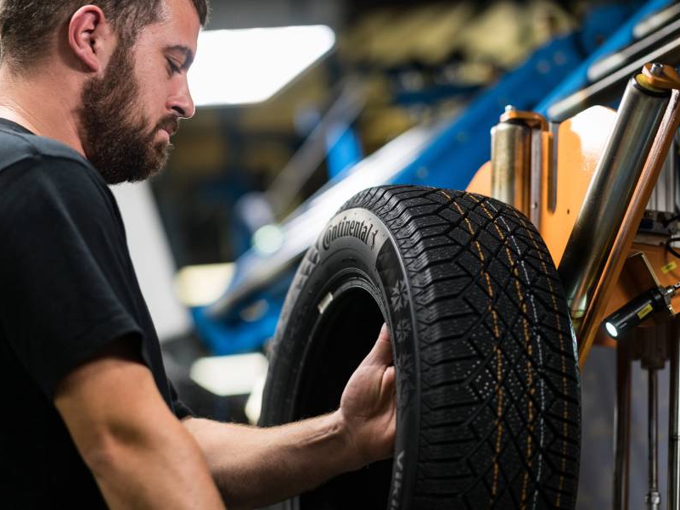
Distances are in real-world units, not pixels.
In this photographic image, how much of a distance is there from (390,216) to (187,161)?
8.74 meters

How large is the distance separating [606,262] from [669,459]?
0.46 metres

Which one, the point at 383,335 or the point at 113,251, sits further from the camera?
the point at 383,335

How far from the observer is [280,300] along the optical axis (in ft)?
14.0

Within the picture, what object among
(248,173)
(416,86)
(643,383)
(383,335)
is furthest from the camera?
(248,173)

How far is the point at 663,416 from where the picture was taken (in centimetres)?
248

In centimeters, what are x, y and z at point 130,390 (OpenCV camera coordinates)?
(-22, 14, 97)

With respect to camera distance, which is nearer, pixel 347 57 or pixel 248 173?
pixel 347 57

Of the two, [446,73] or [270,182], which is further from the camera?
[270,182]

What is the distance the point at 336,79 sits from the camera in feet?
25.8

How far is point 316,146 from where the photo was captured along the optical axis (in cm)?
649

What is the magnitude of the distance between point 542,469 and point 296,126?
834cm

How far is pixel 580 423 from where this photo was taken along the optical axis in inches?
45.7

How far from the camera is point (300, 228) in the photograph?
4041 mm

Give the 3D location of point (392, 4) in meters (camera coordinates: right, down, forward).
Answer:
(0.43, -2.05, 7.58)

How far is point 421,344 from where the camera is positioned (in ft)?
3.75

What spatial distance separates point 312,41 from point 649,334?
19.4 feet

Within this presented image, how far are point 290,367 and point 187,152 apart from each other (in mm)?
8427

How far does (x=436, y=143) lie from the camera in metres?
3.21

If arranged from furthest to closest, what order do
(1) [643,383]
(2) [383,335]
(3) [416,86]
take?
1. (3) [416,86]
2. (1) [643,383]
3. (2) [383,335]

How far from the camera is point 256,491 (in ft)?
4.80

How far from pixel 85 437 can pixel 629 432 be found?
1069 mm

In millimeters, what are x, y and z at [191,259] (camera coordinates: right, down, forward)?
(-1468, 42, 9176)
